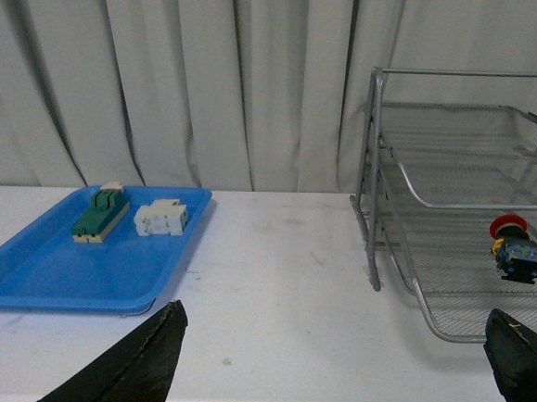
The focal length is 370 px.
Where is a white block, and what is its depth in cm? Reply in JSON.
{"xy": [159, 218], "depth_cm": 59.2}
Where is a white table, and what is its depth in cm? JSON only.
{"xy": [279, 307], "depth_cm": 46.7}
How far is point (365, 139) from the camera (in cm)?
56.5
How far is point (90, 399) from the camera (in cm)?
6.5
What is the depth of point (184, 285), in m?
0.500
